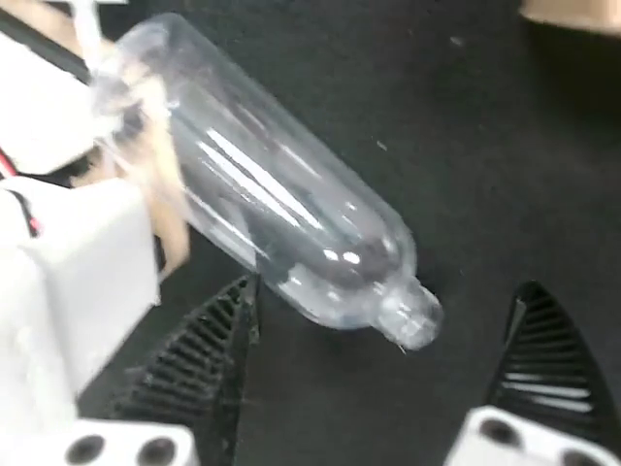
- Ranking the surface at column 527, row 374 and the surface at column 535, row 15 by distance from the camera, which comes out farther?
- the surface at column 535, row 15
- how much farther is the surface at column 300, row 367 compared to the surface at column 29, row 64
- 0.043 m
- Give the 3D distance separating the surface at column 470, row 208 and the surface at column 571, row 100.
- 0.041 m
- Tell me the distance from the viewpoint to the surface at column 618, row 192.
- 0.135 m
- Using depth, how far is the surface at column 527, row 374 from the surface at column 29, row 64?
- 0.165 m
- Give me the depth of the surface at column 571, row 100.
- 0.125 m
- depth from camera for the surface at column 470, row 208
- 0.144 m
